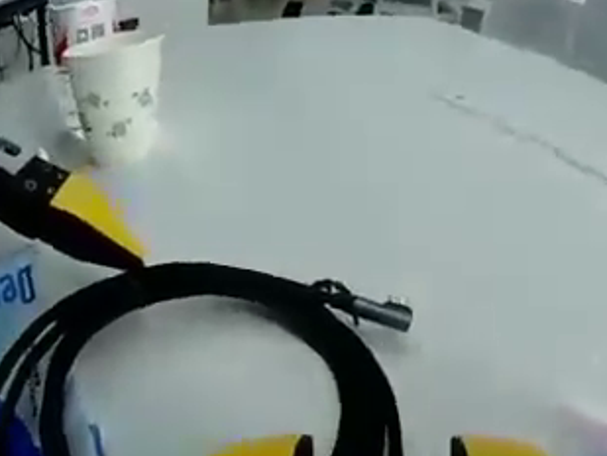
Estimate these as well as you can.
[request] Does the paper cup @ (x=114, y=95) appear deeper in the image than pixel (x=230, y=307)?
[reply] yep
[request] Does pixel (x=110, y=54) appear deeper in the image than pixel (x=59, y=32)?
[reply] nope
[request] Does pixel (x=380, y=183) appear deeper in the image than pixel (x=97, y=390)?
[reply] yep
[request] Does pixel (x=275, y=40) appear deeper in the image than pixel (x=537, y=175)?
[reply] yep
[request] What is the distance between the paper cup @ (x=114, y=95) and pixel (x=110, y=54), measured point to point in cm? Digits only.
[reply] 2.8
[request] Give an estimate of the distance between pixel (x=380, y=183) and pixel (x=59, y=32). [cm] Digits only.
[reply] 27.3
